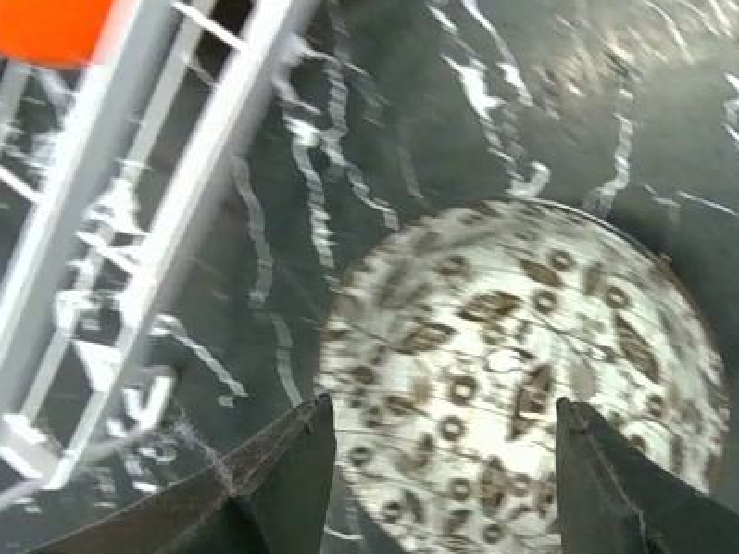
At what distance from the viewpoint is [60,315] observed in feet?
1.176

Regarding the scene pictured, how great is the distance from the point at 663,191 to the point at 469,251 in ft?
0.210

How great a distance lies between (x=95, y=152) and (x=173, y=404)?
0.164m

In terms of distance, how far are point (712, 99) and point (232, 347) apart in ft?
0.649

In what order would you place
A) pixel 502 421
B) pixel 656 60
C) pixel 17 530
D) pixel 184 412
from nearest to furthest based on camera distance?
pixel 656 60, pixel 502 421, pixel 184 412, pixel 17 530

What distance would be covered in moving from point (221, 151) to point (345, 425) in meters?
0.090

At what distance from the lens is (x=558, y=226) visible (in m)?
0.245

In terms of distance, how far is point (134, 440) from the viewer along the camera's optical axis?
354mm

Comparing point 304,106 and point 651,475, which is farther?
point 304,106

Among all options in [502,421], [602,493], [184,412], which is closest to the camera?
[602,493]

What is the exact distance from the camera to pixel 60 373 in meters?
0.365

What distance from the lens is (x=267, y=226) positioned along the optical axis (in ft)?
1.010

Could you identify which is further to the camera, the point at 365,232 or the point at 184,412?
the point at 184,412

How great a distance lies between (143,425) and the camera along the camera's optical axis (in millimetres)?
350

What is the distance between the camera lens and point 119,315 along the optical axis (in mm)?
344

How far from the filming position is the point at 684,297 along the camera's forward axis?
23.3cm

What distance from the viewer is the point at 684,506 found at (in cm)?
8.6

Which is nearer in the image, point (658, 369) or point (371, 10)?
point (658, 369)

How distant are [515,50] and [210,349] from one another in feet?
0.542

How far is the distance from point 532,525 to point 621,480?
162mm

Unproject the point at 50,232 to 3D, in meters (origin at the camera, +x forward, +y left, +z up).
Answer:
(0.207, 0.076, 0.010)

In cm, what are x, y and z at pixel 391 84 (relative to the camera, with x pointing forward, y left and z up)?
(27.7, -0.9, 6.5)

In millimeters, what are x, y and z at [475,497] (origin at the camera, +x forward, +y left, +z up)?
(258, -35, -72)
